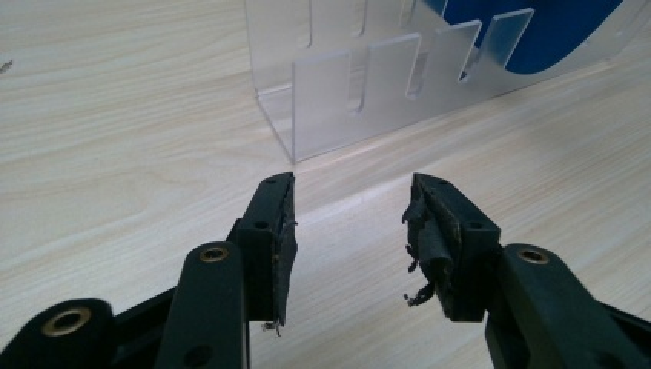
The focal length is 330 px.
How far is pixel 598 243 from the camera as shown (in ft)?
0.574

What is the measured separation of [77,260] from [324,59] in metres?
0.141

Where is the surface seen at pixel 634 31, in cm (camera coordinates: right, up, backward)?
(24.0, 11.9, -25.8)

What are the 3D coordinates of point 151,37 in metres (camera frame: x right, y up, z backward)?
(-0.132, 0.111, -0.250)

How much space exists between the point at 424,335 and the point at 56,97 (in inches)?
9.84

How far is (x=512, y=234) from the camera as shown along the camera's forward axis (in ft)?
0.571

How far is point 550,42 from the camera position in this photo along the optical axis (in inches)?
7.16

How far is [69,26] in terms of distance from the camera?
0.250m

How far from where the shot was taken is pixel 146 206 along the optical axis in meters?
0.167

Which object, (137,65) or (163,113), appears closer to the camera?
(163,113)

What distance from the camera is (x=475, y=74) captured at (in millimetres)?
203

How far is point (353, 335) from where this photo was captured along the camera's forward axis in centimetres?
13.9

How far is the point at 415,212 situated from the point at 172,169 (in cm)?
13.8

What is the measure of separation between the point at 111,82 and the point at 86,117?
0.111 feet

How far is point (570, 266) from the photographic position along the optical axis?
0.543 feet

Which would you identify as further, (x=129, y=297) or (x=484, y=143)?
(x=484, y=143)

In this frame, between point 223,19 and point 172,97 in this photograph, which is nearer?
point 172,97

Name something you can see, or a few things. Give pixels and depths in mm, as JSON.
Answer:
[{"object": "cap", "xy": [553, 29], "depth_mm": 179}]
